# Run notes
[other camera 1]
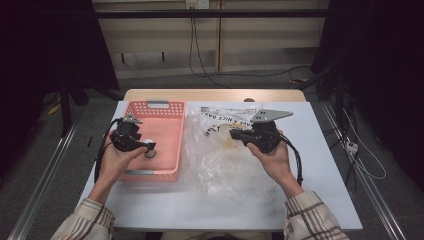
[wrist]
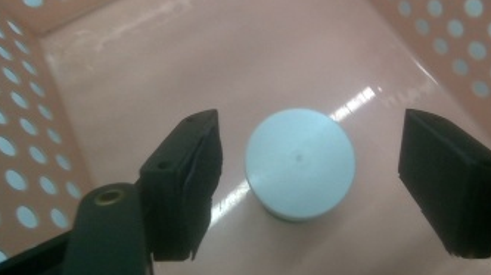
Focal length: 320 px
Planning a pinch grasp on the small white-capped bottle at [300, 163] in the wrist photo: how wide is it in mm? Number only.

39

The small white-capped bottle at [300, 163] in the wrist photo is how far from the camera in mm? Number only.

116

